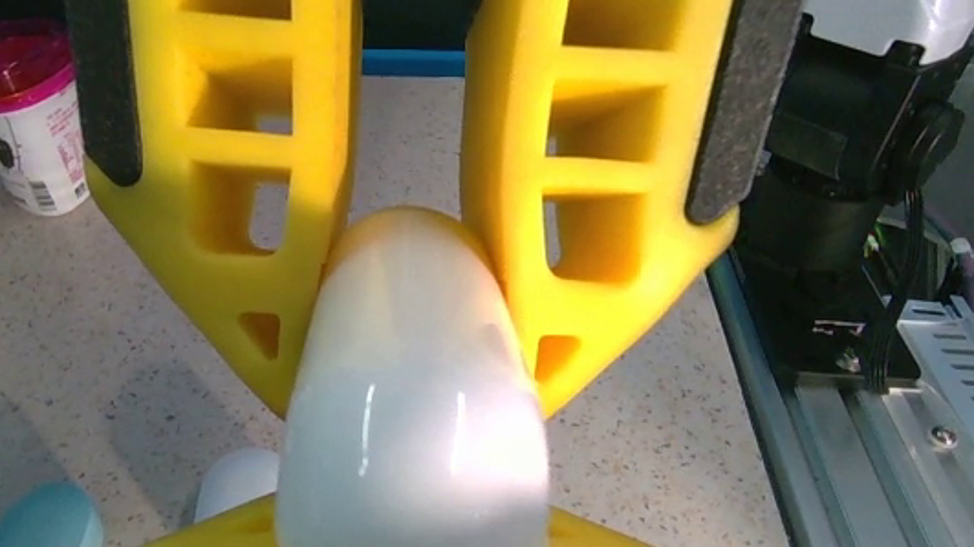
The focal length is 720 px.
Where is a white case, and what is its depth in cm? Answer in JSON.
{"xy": [411, 478], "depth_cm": 4.9}
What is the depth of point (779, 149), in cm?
36.2
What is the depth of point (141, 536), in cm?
31.2
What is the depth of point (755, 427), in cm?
35.1
